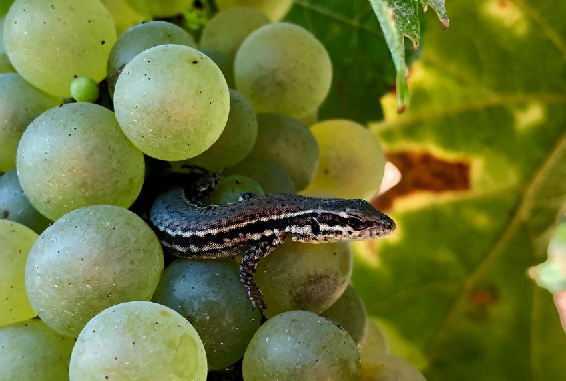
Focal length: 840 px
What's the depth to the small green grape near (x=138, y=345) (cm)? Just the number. 10
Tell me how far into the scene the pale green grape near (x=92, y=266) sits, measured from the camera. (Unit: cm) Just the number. 10
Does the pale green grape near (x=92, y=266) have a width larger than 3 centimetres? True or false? false
